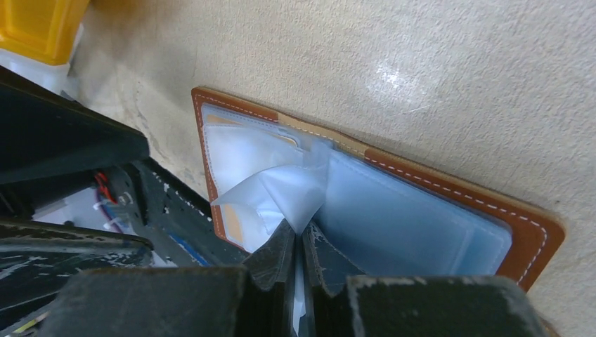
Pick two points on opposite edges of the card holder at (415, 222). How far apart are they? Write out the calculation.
Physical size ≈ 15.5 cm
Opposite edges: (204, 161), (537, 275)
Size in pixels = √((537 - 204)² + (275 - 161)²) = 352 px
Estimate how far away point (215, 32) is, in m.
0.133
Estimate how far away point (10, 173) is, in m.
0.136
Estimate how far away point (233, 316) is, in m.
0.031
